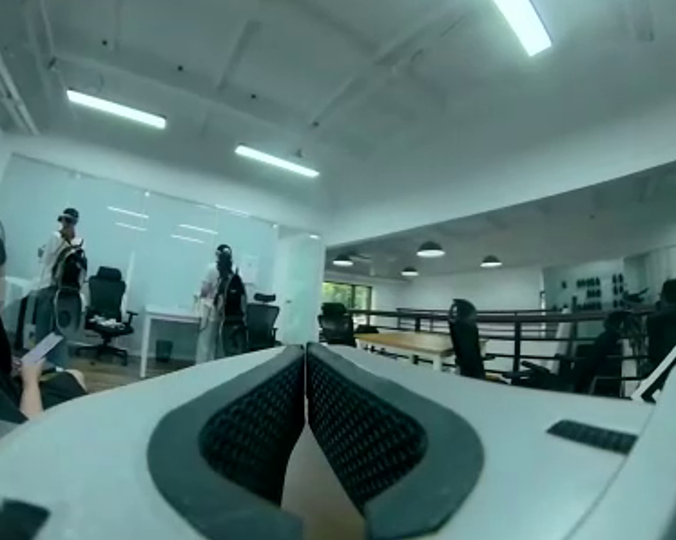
From where this photo was taken, how far away is pixel (98, 229)? (in m) Reply in plain English.
Depth: 2.88 m.
depth of pixel (214, 142)
(in m) Reply in plain English.
3.91 m or so.
What distance is pixel (475, 40) from the camera at? (in m) Reply in plain English.
Approximately 2.15 m.
Depth check: which is nearer the camera, pixel (307, 234) or pixel (149, 22)? Reply in plain English.
Pixel (149, 22) is in front.
How far does the camera sit from pixel (111, 303)? (in m) Reply in plain English.
Around 2.86 m.
Please compute the straight-line distance between pixel (303, 319) and pixel (475, 40). (in m) Reply in plain English.
4.85 m
Distance of pixel (303, 319) from the lens? (in m) Reply in plain English.
Its depth is about 5.06 m.
